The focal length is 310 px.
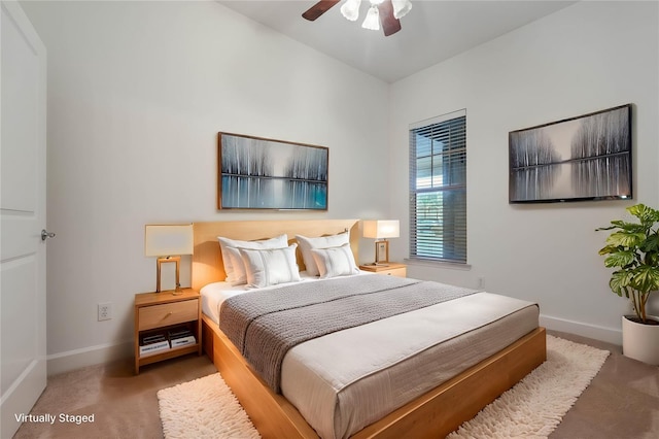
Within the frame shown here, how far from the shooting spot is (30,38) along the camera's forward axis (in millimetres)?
1762

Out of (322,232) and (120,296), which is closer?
(120,296)

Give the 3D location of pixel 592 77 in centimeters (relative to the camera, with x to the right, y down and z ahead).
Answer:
(234, -126, 273)

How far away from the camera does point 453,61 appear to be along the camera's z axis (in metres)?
3.73

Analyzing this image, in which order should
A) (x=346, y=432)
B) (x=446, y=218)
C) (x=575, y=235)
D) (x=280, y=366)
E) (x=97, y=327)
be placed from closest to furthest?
(x=346, y=432) → (x=280, y=366) → (x=97, y=327) → (x=575, y=235) → (x=446, y=218)

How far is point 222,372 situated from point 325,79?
3.28m

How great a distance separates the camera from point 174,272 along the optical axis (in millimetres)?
2656

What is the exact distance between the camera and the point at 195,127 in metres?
2.76

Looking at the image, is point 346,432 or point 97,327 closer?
point 346,432

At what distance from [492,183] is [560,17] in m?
1.65

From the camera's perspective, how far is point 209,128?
285 cm

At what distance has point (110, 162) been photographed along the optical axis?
93.5 inches

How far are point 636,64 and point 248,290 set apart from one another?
365 centimetres

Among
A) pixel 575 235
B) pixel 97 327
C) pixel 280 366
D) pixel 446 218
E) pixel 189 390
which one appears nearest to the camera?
pixel 280 366

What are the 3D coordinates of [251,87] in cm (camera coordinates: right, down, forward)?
(-79, -135, 312)

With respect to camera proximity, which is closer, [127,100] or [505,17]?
[127,100]

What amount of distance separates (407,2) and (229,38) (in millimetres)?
1732

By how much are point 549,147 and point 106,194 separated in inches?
154

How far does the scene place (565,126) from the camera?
2.86m

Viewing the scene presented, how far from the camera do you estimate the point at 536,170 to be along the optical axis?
9.97 feet

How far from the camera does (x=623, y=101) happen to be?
257 centimetres

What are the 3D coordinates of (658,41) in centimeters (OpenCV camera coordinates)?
(260, -140, 242)

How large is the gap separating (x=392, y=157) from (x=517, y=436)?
354 cm
